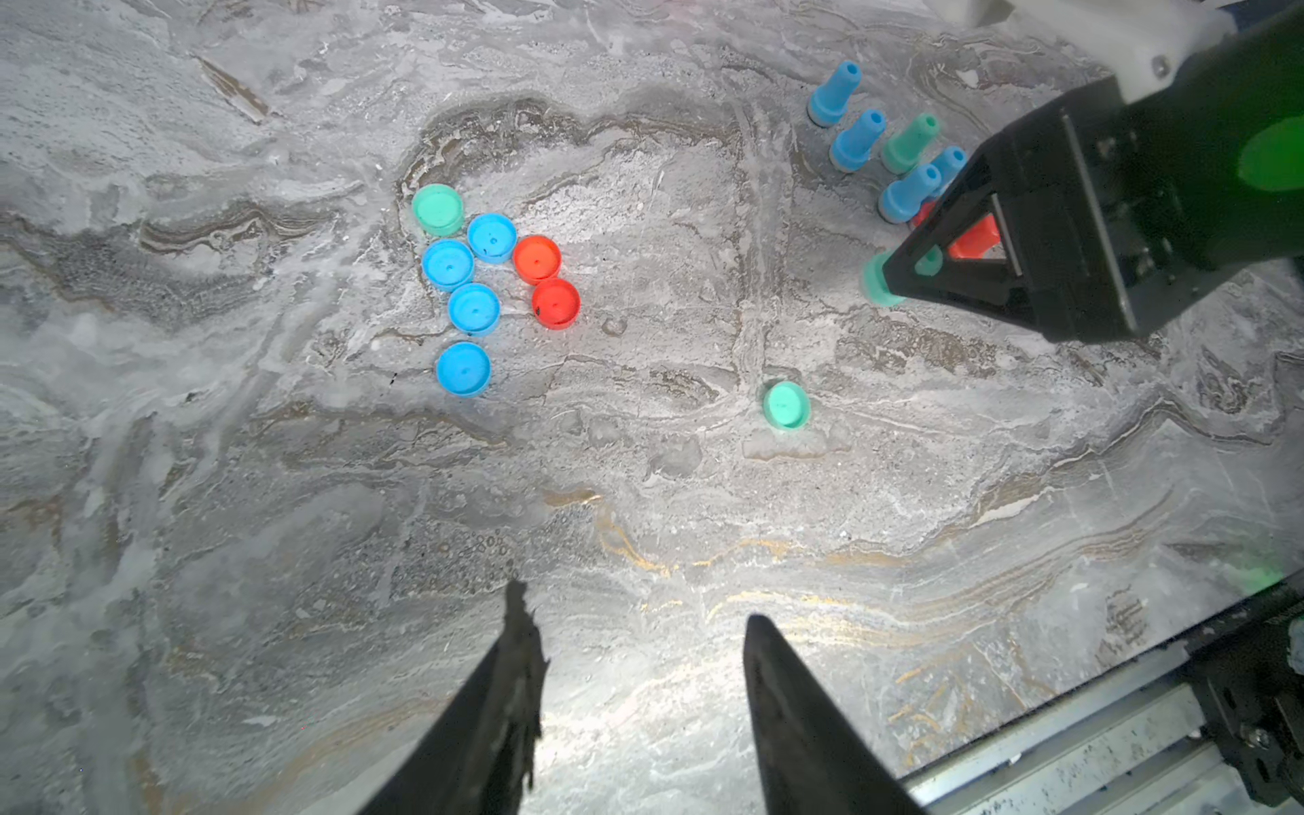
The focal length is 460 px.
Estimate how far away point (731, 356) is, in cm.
27.1
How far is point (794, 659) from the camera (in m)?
0.078
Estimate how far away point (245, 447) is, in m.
0.209
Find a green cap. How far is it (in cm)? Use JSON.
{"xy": [436, 208], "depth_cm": 25.2}
